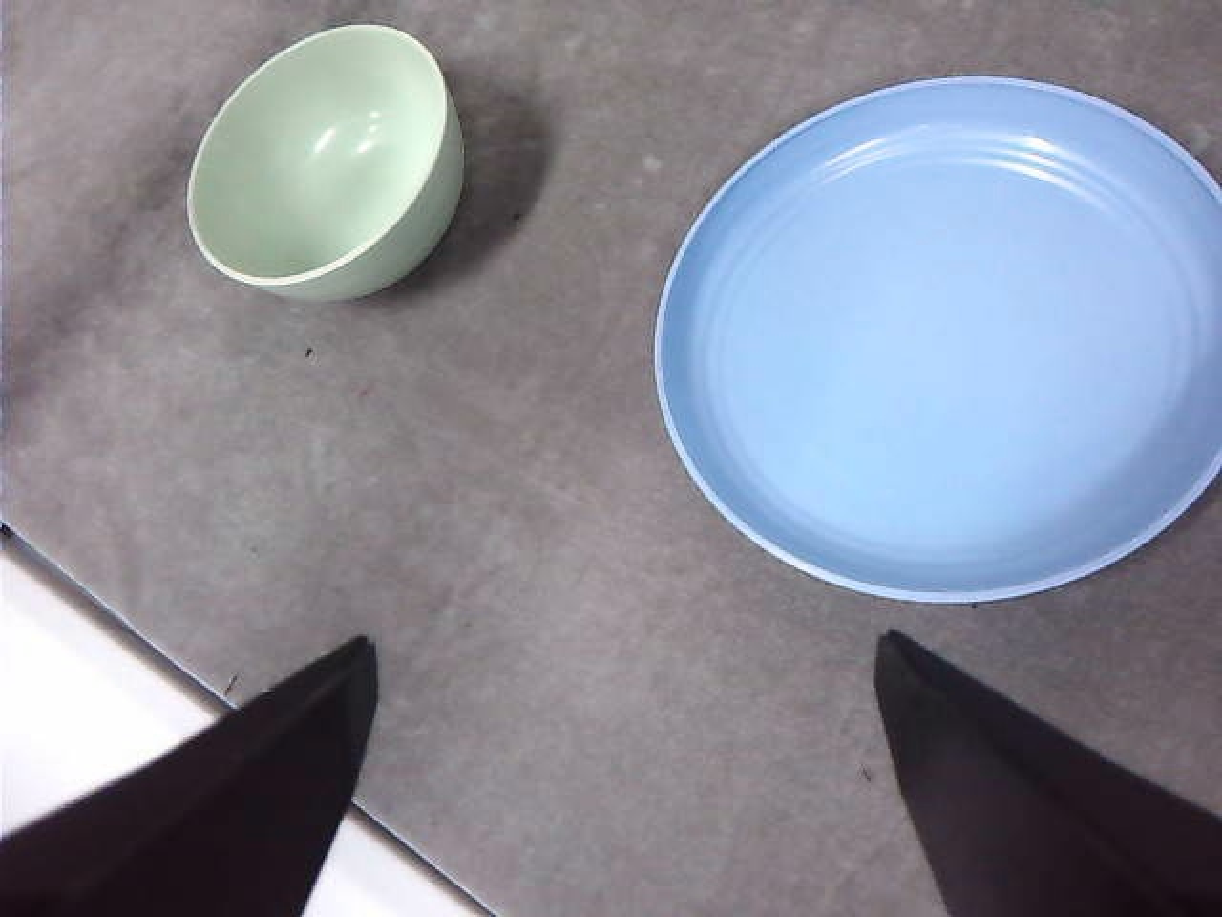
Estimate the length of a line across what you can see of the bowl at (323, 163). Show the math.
True size ≈ 12.8 cm
Edge pixels: (193, 163), (463, 163)
Apparent size = 463 − 193 = 270 px
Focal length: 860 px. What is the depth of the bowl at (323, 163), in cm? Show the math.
Distance = focal length × true size ÷ apparent size = 860 × 12.8 ÷ 270 = 40.8 cm
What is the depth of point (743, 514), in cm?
30.9
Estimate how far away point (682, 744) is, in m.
0.308
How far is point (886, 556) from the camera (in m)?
0.298
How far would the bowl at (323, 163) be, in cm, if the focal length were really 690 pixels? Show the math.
Distance = focal length × true size ÷ apparent size = 690 × 12.8 ÷ 270 = 32.7 cm
